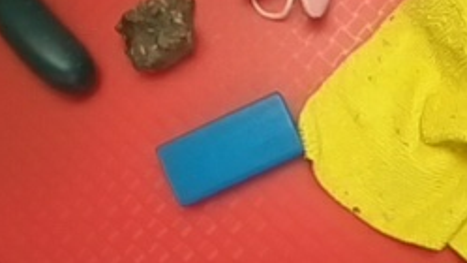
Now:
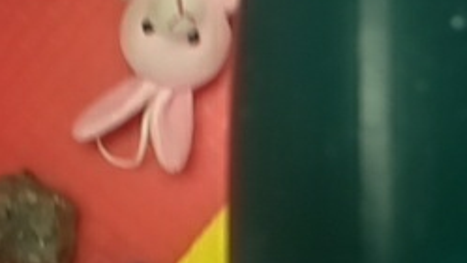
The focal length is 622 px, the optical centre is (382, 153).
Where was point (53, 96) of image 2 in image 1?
out of view
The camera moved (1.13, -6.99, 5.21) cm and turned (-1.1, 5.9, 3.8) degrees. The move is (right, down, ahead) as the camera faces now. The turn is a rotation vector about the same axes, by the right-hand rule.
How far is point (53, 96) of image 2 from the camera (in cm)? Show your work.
Match in image 1: out of view, so can't triangulate
Estimated depth ≈ 23.5 cm
